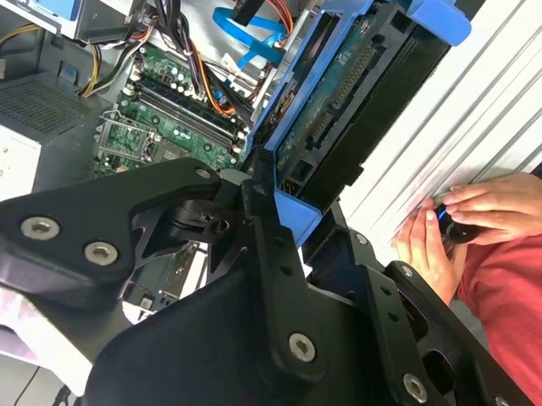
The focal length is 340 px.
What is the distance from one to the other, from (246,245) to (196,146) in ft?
1.258

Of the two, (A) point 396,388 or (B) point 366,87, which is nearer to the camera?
(A) point 396,388

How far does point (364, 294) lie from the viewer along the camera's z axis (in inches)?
3.57

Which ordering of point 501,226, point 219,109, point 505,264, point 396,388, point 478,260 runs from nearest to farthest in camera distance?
point 396,388 → point 219,109 → point 501,226 → point 505,264 → point 478,260

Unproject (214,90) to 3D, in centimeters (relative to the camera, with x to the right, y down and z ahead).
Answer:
(-6.2, -12.5, 38.0)

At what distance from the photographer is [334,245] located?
12.6cm

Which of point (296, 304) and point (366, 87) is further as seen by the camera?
point (366, 87)

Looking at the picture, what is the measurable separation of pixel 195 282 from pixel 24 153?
276 millimetres

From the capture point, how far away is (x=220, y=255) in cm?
10.8

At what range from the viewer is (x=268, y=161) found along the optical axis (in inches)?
5.57

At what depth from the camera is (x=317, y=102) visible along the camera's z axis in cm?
12.7

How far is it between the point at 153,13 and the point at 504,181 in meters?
0.481

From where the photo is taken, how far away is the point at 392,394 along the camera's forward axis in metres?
0.064

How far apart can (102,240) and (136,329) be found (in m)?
0.020

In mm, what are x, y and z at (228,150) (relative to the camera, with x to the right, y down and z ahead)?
(-54, -66, 441)

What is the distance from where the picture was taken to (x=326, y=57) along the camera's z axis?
0.129 m

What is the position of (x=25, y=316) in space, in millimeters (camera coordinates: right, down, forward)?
(-46, 22, 62)

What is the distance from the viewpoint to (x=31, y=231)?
0.207ft

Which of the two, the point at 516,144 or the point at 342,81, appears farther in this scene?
the point at 516,144

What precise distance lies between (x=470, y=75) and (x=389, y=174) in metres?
0.157

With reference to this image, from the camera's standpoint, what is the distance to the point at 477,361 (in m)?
0.086

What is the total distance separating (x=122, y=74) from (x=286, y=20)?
8.91 inches

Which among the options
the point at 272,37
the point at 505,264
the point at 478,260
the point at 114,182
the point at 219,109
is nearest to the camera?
the point at 114,182
